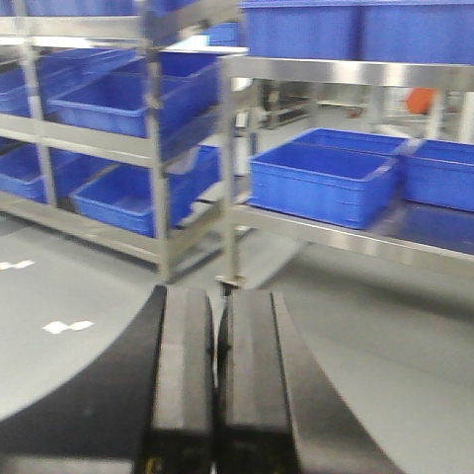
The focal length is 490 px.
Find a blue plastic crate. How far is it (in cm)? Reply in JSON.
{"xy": [339, 187], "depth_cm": 147.2}
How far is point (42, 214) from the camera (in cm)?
229.0
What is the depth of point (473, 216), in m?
1.575
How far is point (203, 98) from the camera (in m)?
1.950
